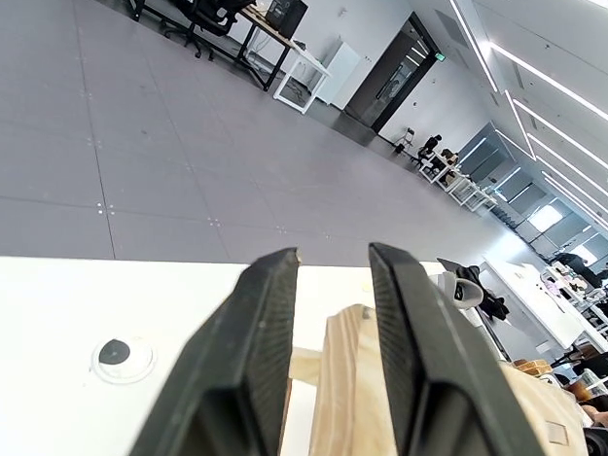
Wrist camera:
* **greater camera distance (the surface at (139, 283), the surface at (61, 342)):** surface at (139, 283)
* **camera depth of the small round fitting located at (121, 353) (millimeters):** 346
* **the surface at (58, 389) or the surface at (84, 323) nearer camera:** surface at (58, 389)
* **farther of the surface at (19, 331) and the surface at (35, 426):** surface at (19, 331)
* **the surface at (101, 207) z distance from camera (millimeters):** 1410
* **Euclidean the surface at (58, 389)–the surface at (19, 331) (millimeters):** 74
